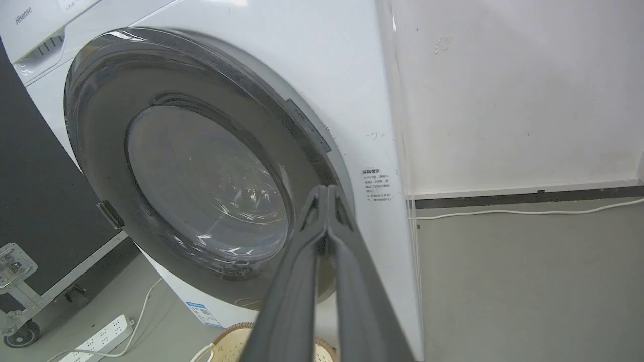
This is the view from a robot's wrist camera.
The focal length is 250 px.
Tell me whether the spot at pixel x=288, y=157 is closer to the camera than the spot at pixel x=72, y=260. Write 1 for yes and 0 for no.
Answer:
1
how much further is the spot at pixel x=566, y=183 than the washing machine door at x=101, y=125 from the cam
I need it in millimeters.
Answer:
377
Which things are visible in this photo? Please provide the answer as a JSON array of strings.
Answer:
["washing machine", "gripper", "power strip", "cables", "caster wheel", "wall", "floor", "round woven-looking object"]
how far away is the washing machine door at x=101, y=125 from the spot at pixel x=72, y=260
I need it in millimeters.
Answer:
991
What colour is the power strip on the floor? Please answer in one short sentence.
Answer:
The power strip is white.
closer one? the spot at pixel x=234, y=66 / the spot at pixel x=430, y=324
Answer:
spot at pixel x=234, y=66
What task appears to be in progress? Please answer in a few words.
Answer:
Possibly opening or loading a washing machine.
